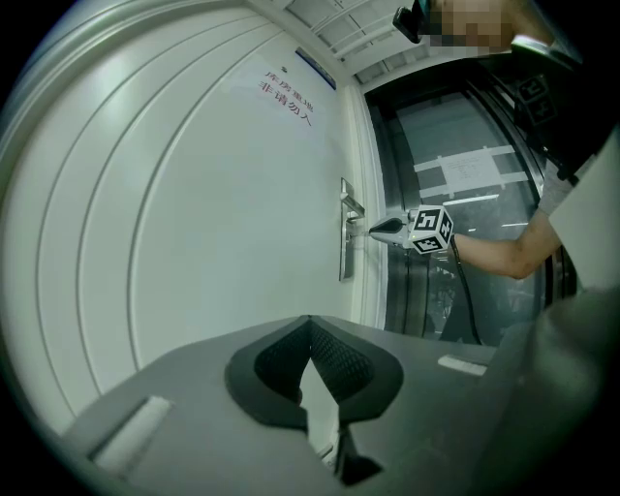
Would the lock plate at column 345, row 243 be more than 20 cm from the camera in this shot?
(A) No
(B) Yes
(B)
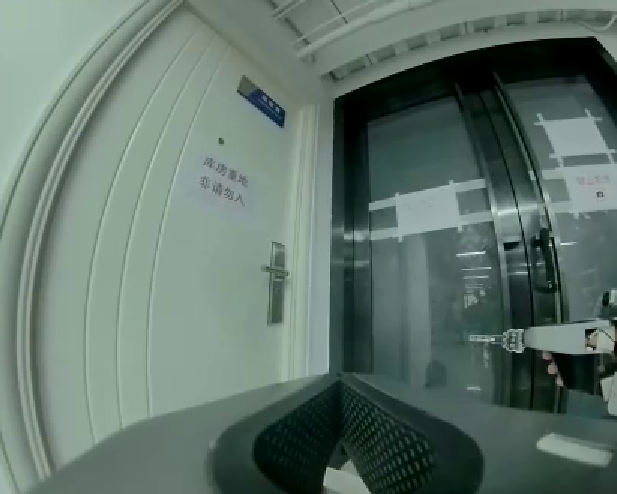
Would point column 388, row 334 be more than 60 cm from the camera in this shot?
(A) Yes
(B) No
(A)
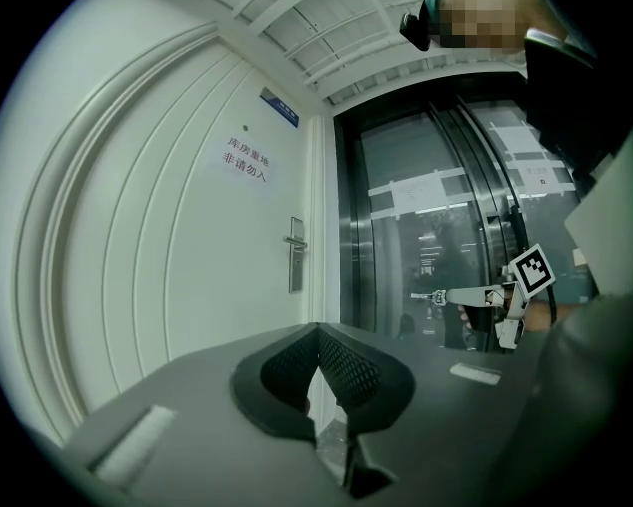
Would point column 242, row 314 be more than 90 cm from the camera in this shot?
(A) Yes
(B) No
(B)
